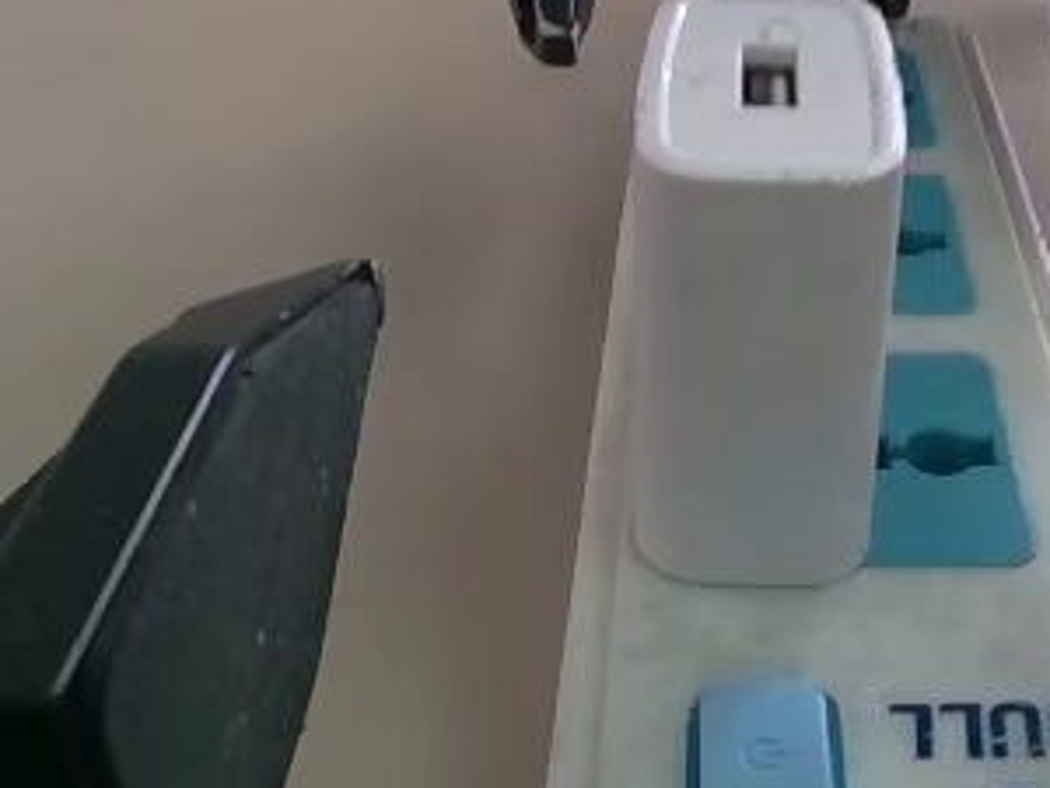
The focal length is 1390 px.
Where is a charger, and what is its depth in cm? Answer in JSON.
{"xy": [771, 288], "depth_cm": 11.6}
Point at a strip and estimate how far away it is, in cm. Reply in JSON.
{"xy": [978, 768], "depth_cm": 11.6}
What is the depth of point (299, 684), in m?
0.085
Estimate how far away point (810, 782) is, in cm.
11.1
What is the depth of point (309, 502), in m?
0.087
